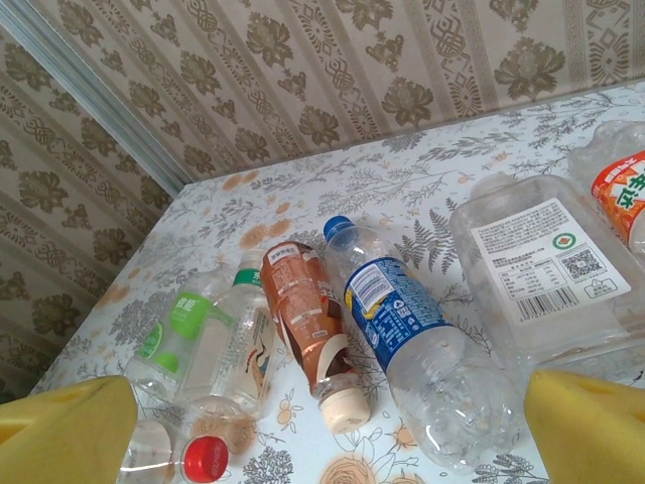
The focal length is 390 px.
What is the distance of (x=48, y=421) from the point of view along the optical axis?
0.068m

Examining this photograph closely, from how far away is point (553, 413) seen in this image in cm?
8.3

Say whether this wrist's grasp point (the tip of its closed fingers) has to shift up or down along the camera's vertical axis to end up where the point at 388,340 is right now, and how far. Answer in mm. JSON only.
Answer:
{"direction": "down", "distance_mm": 26}

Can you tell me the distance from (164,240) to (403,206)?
41.5 cm

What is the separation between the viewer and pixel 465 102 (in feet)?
1.568

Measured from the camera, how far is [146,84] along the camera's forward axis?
2.090 feet

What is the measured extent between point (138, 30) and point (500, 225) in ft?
1.859

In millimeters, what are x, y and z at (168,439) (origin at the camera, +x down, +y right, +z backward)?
(167, -133, -330)

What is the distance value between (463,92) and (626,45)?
0.157m

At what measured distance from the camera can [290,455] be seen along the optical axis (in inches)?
11.41

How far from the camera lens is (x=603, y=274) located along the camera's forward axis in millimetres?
212

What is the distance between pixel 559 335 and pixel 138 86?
27.22 inches

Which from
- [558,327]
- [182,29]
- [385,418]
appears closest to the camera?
[558,327]

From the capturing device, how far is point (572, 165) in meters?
0.299

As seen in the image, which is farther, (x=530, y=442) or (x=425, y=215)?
(x=425, y=215)

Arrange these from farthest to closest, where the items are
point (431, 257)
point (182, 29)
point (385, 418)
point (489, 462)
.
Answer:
point (182, 29) → point (431, 257) → point (385, 418) → point (489, 462)

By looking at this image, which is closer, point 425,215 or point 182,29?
point 425,215

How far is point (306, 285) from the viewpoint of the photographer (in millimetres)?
320

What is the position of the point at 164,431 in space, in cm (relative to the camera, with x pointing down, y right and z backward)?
(16.0, -13.6, -33.1)

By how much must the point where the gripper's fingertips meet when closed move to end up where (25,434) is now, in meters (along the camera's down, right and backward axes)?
(-0.003, -0.051, 0.028)

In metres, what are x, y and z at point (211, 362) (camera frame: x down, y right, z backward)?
(0.098, -0.093, -0.318)

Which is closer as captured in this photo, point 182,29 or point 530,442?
point 530,442

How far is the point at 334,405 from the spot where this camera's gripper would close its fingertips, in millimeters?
187

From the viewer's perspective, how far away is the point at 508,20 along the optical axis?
1.294 feet

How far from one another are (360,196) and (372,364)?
0.213m

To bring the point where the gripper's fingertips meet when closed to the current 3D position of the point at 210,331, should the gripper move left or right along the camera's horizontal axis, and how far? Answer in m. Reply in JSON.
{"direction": "left", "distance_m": 0.102}

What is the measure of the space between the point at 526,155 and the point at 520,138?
2.9 cm
